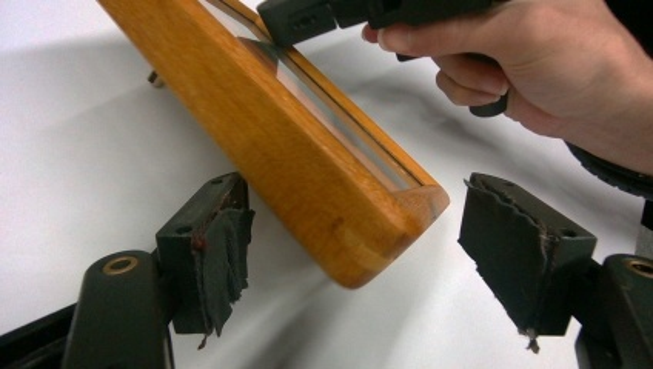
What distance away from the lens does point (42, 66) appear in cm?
17.4

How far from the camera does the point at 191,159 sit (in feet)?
0.55

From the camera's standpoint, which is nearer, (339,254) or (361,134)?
(339,254)

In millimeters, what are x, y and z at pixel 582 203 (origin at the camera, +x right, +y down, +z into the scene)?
(187, 14, 242)

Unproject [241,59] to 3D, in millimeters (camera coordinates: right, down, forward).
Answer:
(-23, -33, 88)

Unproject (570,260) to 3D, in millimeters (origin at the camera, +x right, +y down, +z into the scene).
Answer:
(50, 16, 68)

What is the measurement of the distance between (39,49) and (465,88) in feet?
0.77

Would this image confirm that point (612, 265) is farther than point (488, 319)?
No

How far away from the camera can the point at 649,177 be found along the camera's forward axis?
0.617 ft

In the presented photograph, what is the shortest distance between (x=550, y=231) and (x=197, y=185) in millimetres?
142

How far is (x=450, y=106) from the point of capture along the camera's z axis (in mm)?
266

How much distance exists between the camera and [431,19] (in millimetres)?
150

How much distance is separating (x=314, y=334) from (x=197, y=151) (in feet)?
0.35

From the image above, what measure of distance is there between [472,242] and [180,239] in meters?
0.08

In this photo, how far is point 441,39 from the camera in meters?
0.16

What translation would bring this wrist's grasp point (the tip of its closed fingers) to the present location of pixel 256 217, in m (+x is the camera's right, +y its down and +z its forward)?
(-0.043, 0.008, 0.046)

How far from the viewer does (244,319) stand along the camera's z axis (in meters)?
0.13

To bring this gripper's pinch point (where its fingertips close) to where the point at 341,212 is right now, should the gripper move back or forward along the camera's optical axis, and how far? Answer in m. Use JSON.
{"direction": "back", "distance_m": 0.036}

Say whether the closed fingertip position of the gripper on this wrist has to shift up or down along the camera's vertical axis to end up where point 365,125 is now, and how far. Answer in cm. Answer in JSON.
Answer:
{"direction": "up", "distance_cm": 3.9}

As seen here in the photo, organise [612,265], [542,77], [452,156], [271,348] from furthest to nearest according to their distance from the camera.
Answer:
1. [452,156]
2. [542,77]
3. [271,348]
4. [612,265]

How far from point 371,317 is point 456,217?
0.278 ft

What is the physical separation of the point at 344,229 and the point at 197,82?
0.190ft

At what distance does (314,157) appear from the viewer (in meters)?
0.08

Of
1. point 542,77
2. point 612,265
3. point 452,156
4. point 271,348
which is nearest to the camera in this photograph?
point 612,265

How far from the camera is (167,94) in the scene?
0.19 meters

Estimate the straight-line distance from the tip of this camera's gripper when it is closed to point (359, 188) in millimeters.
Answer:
38

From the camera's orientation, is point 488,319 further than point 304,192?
Yes
